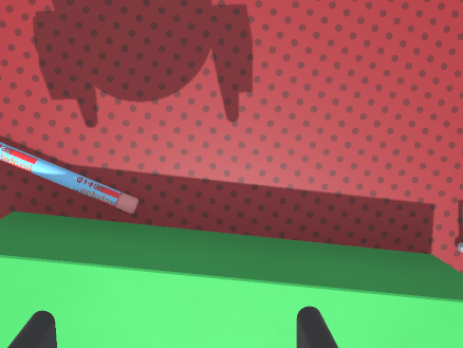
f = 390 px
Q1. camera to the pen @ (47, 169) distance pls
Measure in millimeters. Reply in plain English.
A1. About 220 mm.

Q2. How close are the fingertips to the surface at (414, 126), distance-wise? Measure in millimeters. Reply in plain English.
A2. Something like 192 mm.

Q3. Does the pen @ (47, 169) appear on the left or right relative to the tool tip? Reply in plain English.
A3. Easy: left.

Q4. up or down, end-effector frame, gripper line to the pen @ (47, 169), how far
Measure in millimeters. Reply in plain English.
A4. Approximately 29 mm up.

